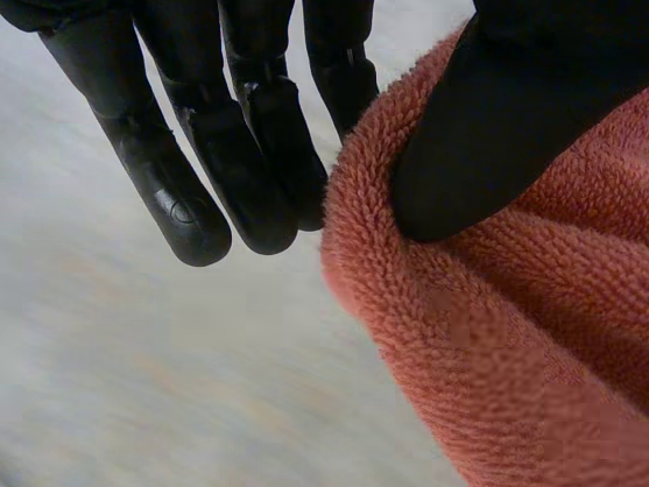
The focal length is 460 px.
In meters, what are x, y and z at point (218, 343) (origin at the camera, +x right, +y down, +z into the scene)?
(-0.134, 0.126, 0.571)

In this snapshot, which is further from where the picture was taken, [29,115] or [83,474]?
[29,115]

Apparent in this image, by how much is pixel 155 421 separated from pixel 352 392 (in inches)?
9.62

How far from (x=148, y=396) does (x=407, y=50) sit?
0.587m

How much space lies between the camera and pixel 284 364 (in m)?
0.559

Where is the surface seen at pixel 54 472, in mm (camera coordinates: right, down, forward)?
(-331, 281, 544)

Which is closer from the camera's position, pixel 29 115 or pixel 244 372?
pixel 244 372

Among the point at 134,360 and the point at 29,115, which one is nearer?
the point at 134,360

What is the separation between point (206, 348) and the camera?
570 mm

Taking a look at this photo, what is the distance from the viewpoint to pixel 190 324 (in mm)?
580

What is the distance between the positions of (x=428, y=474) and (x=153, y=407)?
33.9 cm

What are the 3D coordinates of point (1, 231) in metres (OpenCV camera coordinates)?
(-0.455, -0.017, 0.637)

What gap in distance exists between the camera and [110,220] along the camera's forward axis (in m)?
0.627

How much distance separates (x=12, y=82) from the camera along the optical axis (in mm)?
703

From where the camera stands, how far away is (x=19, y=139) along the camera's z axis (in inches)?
26.55

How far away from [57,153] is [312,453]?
54.9cm

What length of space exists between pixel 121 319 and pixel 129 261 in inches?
3.07

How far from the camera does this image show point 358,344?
1.834ft

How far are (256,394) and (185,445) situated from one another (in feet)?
0.343

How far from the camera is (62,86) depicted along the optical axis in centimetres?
69.2

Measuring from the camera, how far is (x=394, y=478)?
516 mm
